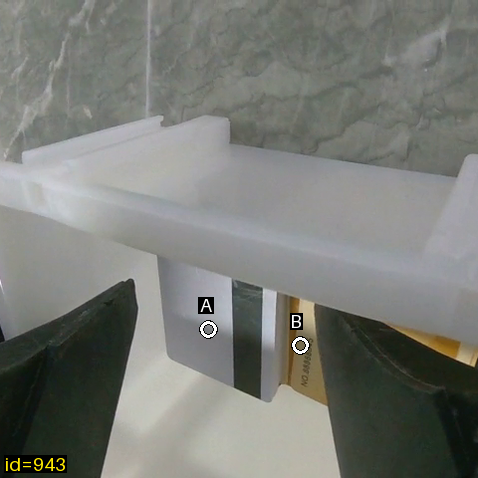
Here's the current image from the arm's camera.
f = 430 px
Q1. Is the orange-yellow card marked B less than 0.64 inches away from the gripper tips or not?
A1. Nope

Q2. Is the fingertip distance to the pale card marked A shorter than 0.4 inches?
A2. Nope

